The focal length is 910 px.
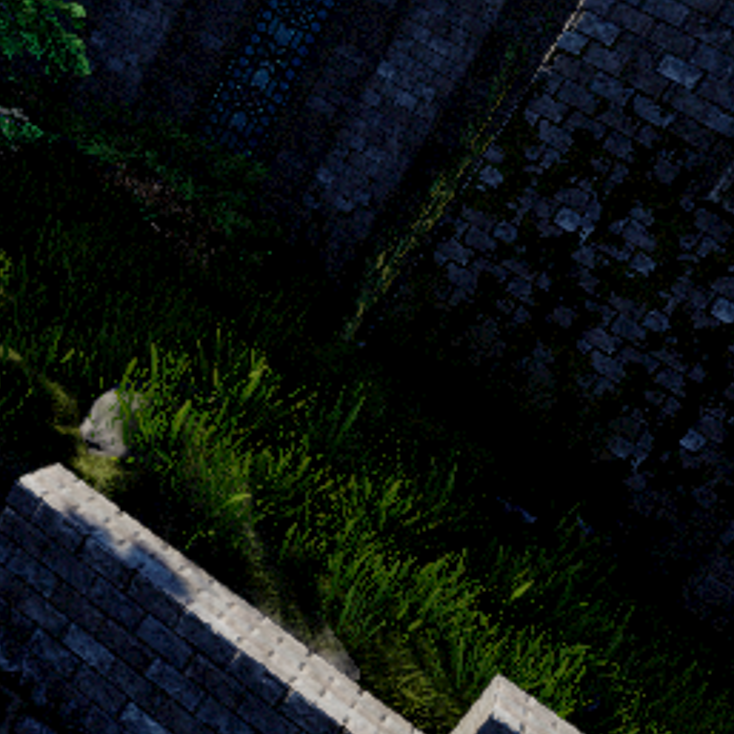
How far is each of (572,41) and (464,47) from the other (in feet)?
10.4

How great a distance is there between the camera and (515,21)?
1186cm

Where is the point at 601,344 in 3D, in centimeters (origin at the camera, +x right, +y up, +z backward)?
(211, 18, -910)

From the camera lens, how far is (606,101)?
29.2 feet

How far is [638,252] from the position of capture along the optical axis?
8.96 metres

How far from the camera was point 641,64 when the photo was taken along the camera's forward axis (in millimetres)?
8802

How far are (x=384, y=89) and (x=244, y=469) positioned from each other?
6.96 m

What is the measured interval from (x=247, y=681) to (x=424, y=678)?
1.35 metres

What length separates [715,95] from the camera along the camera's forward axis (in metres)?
8.72

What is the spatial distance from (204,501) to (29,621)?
1533mm

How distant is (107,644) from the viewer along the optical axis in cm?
533

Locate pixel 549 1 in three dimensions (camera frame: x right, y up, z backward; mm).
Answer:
(2069, 4356, -11766)

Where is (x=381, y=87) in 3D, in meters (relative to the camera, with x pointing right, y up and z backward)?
(0.07, 3.52, -12.03)

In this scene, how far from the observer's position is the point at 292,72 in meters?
12.5

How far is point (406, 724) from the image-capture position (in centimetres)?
551

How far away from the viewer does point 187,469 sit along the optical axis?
662 cm
